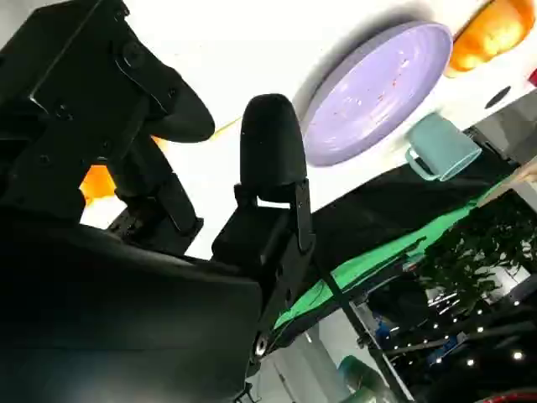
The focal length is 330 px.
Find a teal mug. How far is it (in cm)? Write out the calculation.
Location: (445, 149)
Edge pixels: (414, 126), (459, 171)
Span in pixels = √((459 - 414)² + (171 - 126)²) = 64 px
Actual span ≈ 10.8 cm
Distance = focal length × actual span / span in pixels = 330 × 10.8 / 64 = 55.7 cm
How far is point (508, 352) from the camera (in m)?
4.692
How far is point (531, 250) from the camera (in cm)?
328.0
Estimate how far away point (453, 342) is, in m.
5.433
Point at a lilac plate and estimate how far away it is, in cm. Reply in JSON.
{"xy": [387, 77], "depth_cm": 37.0}
